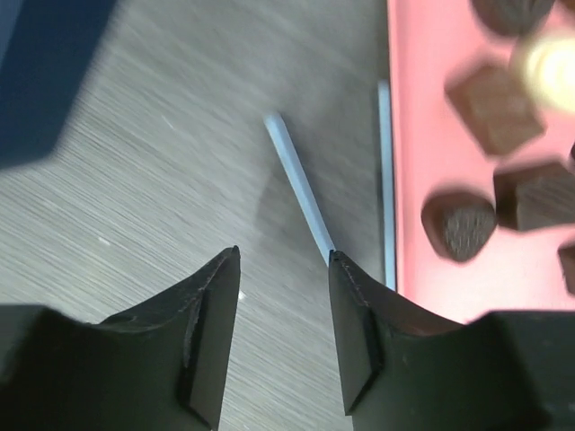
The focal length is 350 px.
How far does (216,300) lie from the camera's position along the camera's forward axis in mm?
101

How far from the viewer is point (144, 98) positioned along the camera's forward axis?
0.531ft

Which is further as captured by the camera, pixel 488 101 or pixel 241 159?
pixel 241 159

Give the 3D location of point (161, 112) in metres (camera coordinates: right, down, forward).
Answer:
(-0.059, -0.048, 0.163)

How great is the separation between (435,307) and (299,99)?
0.119 m

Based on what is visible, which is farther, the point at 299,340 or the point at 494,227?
the point at 299,340

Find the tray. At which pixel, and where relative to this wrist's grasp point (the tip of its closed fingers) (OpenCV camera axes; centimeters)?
(422,135), offset (5.9, -5.2, -0.2)

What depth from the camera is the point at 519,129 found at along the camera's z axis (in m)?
0.130

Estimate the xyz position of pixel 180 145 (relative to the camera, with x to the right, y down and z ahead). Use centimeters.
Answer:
(-5.2, -3.3, 16.7)

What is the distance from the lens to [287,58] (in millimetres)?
148

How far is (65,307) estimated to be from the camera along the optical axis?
0.210m

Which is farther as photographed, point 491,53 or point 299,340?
point 299,340

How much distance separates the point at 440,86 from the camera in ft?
0.462

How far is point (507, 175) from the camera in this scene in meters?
0.141

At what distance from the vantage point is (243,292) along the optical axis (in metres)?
0.188

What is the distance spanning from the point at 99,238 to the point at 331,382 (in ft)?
0.498

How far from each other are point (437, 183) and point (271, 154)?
74 mm

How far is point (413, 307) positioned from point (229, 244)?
114 mm
